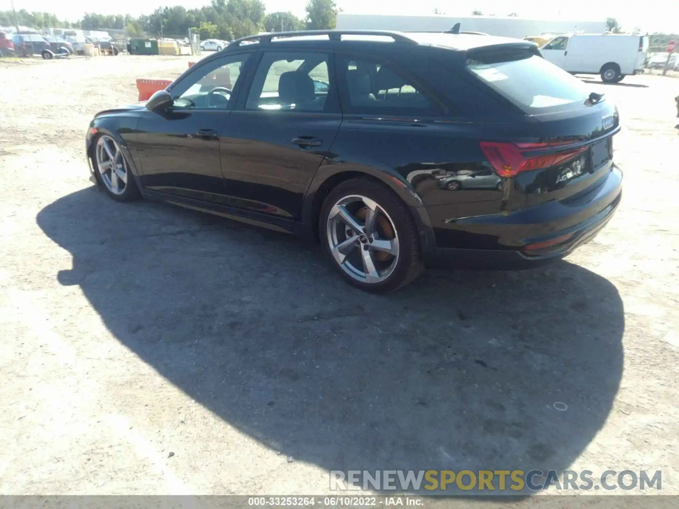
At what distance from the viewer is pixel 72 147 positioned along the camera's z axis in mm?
8148

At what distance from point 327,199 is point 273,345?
1172mm

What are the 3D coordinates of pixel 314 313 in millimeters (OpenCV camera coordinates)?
(-165, 398, 3660)

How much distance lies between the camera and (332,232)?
13.2ft

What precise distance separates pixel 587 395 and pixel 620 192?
1672mm

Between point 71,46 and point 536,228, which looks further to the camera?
point 71,46

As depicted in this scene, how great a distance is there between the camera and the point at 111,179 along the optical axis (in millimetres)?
5828

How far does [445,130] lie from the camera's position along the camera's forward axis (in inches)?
130

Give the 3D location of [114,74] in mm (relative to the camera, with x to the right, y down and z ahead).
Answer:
(-8023, -6445, 19438)

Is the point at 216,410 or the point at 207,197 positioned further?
the point at 207,197

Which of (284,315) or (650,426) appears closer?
(650,426)

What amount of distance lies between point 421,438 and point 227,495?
914 millimetres

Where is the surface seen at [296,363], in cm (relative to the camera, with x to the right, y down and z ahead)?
(-25, 63, 313)

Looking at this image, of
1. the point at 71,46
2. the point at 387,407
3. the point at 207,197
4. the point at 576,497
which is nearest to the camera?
the point at 576,497

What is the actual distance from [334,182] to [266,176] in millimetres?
643

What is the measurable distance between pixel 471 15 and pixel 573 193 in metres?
49.5

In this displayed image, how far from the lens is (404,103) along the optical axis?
3541 mm

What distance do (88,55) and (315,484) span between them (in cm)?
4637

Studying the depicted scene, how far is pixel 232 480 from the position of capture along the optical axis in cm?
237

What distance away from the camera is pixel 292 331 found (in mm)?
3449

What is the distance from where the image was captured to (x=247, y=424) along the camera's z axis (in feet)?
8.77

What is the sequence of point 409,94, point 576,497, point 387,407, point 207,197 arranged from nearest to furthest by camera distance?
point 576,497, point 387,407, point 409,94, point 207,197

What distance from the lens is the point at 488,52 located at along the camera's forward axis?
357 cm
